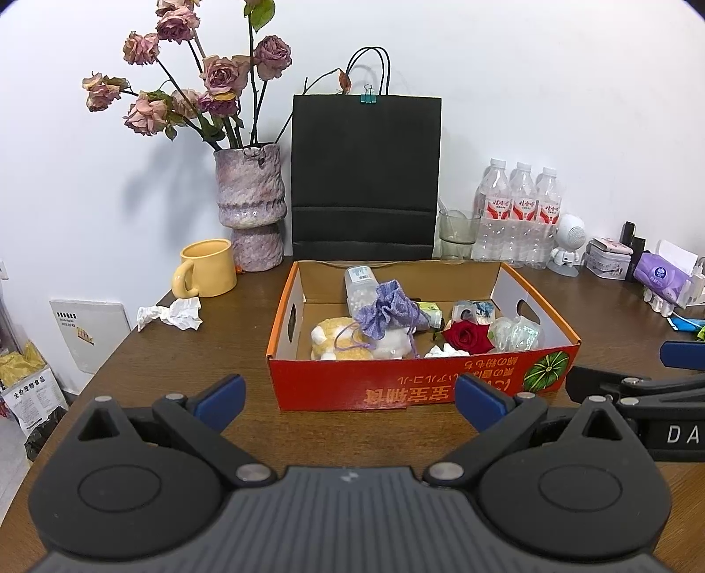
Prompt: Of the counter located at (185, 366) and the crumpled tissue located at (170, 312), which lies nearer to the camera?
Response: the counter

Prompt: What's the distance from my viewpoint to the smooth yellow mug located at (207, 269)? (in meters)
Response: I'd estimate 0.507 m.

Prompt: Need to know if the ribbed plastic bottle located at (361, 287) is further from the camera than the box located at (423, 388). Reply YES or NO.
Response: YES

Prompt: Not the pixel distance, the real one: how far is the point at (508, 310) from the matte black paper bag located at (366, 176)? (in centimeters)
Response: Close to 31.6 cm.

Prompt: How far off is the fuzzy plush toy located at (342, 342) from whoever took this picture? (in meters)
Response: The camera is 0.328 m from the fuzzy plush toy located at (342, 342).

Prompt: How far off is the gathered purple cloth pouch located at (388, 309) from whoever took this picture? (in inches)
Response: About 12.5 in.

